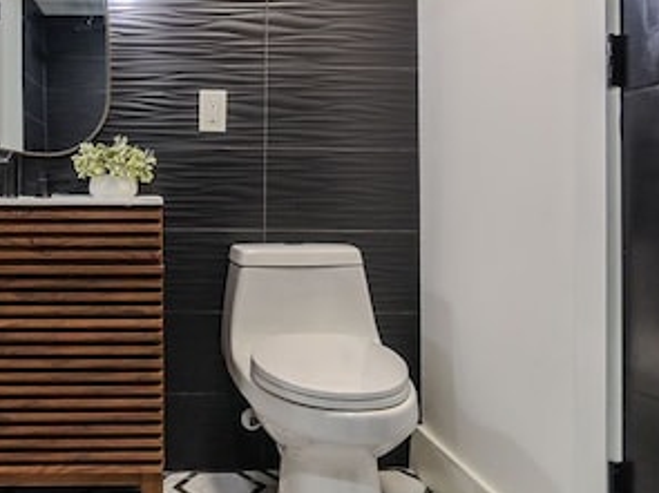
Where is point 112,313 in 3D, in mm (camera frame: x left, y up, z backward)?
(538, -167, -1548)

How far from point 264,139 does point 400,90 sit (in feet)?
1.54

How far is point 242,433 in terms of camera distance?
209cm

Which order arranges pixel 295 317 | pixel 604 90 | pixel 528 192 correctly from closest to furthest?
pixel 604 90
pixel 528 192
pixel 295 317

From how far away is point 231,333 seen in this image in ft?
6.02

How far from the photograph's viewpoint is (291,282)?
1.88m

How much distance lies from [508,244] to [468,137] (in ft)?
1.13

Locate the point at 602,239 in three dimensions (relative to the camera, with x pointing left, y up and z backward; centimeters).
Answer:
(-48, 2, -133)

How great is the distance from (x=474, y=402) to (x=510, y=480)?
23 cm

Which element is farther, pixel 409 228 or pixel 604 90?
pixel 409 228

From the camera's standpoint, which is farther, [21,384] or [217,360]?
[217,360]

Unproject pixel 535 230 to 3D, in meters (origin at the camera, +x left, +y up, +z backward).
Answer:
(-0.43, 0.04, -1.56)

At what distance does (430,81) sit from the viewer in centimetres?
207

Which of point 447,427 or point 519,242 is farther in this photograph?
point 447,427

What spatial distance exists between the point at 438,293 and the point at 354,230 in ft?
1.02

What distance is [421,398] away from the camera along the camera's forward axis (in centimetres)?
221

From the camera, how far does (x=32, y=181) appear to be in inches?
74.5

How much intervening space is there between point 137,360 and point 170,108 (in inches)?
32.0

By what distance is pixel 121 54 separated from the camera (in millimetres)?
1899

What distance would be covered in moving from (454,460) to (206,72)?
1.33 metres

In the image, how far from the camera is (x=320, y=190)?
6.86 feet

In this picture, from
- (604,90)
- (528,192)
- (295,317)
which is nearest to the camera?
(604,90)

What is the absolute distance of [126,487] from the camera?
1.89 m
